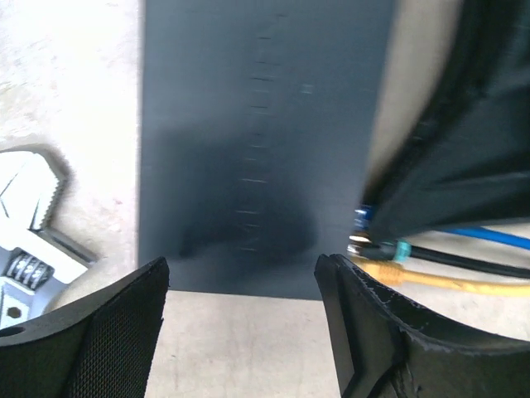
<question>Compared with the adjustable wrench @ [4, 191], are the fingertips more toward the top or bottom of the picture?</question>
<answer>bottom</answer>
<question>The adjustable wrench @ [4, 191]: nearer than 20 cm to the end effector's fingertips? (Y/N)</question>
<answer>Y</answer>
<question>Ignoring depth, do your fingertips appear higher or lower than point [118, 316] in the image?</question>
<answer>higher</answer>
